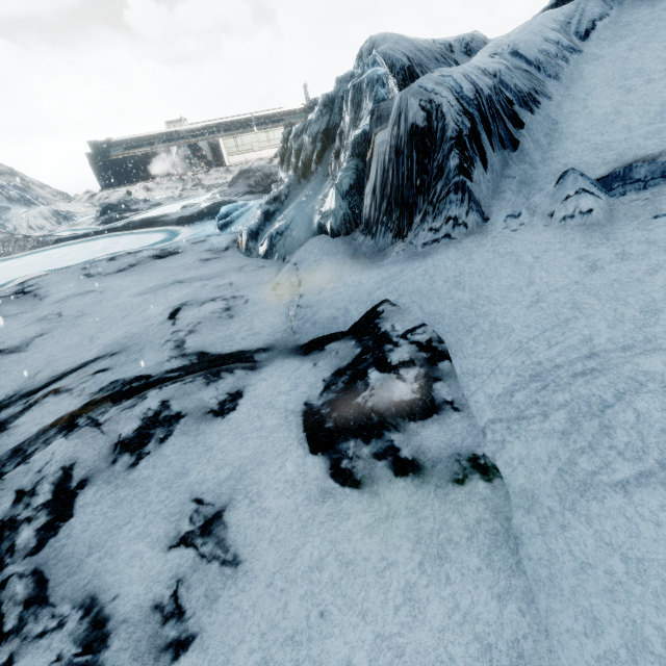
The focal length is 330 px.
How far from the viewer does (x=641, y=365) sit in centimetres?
274

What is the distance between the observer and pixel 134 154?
35.9 meters

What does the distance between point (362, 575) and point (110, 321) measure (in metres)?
7.67

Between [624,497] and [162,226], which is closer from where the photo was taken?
[624,497]

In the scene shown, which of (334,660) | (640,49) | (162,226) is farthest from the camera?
(162,226)

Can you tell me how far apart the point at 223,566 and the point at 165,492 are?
93 centimetres

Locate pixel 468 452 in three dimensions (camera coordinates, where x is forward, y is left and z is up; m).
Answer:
(2.89, -1.18, -1.04)

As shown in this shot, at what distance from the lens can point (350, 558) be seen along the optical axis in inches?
97.0

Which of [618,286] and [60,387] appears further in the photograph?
[60,387]

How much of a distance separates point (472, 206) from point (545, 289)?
1940 mm

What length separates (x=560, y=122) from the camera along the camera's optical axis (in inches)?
233

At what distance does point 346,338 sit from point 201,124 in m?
44.0

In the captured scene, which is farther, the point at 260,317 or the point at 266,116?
the point at 266,116

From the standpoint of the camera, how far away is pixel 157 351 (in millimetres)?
5574

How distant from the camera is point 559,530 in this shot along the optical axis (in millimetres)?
2277

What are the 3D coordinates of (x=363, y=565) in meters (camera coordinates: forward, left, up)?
(2.41, -0.22, -1.68)

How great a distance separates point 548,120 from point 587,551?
685cm

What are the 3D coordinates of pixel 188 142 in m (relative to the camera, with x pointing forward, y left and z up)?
(36.56, 15.82, 20.97)

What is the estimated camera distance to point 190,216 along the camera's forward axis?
57.2 feet

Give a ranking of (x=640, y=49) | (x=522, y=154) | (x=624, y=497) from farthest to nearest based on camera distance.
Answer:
1. (x=640, y=49)
2. (x=522, y=154)
3. (x=624, y=497)

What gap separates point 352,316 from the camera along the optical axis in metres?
5.09

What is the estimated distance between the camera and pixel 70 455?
3402 millimetres

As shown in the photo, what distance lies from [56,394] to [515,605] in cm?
587
